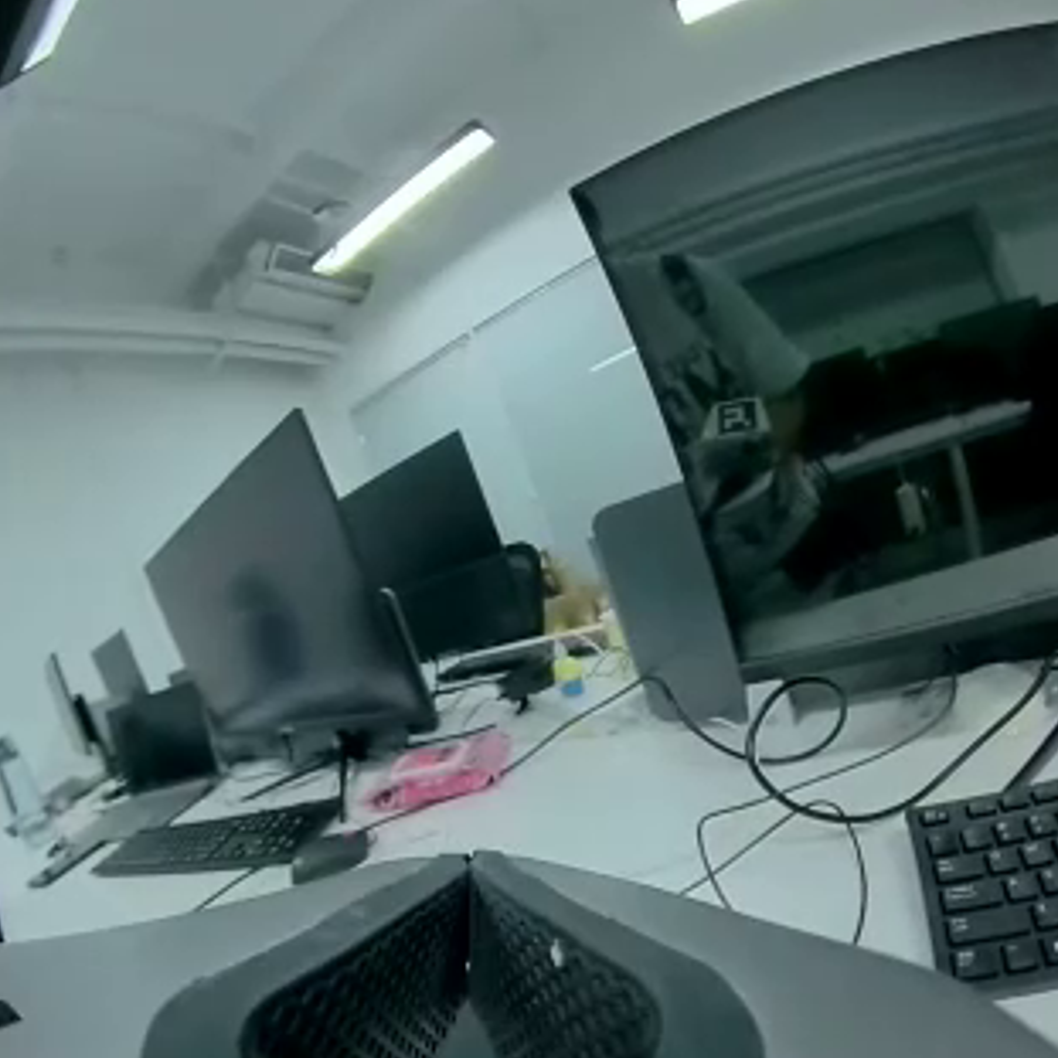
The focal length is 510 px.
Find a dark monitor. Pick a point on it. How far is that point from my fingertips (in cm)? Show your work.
Where the fingertips would meet: at (440, 849), depth ≈ 10.7 cm
Dark monitor: at (277, 614), depth ≈ 63.9 cm
Ahead = object depth - fingertip depth = 63.9 - 10.7 = 53.2 cm
Right of the fingertips ≈ -24.5 cm
Down from the fingertips ≈ -4.6 cm
Total distance = sqrt(ahead^2 + right^2 + down^2) = sqrt(53.2^2 + (-24.5)^2 + (-4.6)^2) = 58.8 cm
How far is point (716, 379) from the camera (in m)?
0.29
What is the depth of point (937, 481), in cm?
23.5
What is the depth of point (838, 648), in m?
0.29
